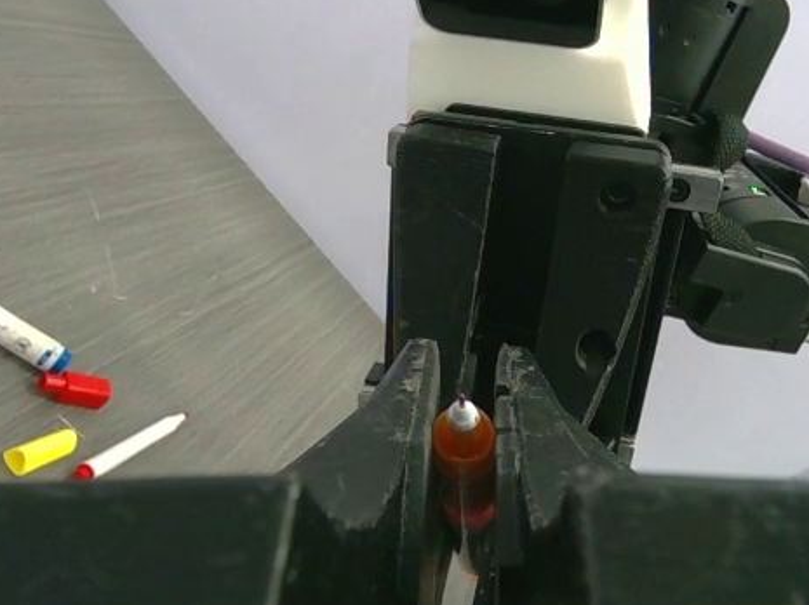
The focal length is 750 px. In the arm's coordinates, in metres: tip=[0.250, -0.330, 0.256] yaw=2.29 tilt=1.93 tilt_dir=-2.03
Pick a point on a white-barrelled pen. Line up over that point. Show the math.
White-barrelled pen: pixel (119, 458)
Going straight down, the gripper lands: below the picture
Error right in the picture ~ -0.019 m
Error up in the picture ~ 0.182 m
Picture right, in the arm's axes = (cos(yaw), sin(yaw)) = (cos(2.29), sin(2.29)) = (-0.659, 0.752)
Picture up, in the arm's axes = (-sin(yaw), cos(yaw)) = (-0.752, -0.659)
Move = error right * picture right + error up * picture up = -0.019 * (-0.659, 0.752) + 0.182 * (-0.752, -0.659) = (-0.124, -0.134) m
Target = tip + move = (0.250, -0.330) + (-0.124, -0.134) = (0.126, -0.464) m
Length of the move = sqrt((-0.124)**2 + (-0.134)**2) = 0.183 m
Already lined up (within 0.02 m)? 0.183 >= 0.02, so no
